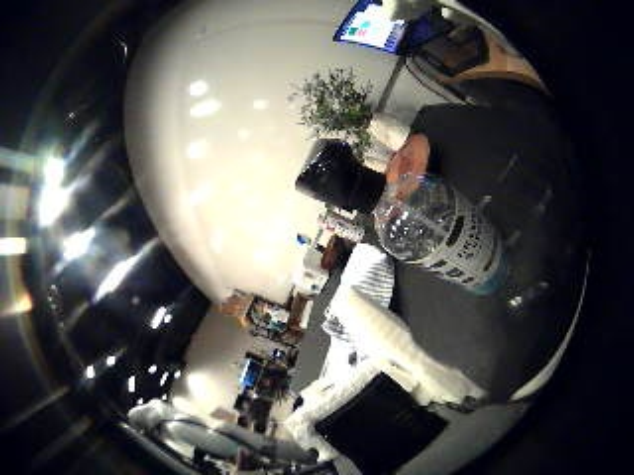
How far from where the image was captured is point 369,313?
7.81 inches

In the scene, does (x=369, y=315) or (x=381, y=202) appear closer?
(x=381, y=202)

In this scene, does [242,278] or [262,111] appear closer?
[262,111]

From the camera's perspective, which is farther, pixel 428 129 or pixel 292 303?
pixel 292 303

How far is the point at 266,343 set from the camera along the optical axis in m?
4.49

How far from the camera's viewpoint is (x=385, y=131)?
0.39 metres

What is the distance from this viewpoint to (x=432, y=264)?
0.276ft

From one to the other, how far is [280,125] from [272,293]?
2.18 m

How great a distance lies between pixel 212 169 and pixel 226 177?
0.512ft

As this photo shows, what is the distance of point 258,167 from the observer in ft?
3.11

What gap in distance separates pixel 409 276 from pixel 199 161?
155.7 cm

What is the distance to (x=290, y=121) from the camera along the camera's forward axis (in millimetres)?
716

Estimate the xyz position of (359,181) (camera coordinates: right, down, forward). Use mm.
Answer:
(26, -30, 82)

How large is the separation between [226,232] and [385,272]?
1.66 metres

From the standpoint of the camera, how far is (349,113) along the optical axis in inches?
14.74

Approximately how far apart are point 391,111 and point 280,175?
0.74 meters

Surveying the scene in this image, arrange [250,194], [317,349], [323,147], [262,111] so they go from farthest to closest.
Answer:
[250,194] → [262,111] → [317,349] → [323,147]

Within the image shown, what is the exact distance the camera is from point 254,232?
1.39m

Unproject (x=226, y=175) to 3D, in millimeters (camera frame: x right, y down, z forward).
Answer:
(-695, -468, 1041)

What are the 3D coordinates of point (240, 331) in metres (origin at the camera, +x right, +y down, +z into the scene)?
(-2.825, 3.757, 4.746)

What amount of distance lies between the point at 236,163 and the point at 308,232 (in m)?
0.77

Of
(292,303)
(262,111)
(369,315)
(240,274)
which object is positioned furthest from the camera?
(240,274)

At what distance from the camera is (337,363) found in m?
0.31
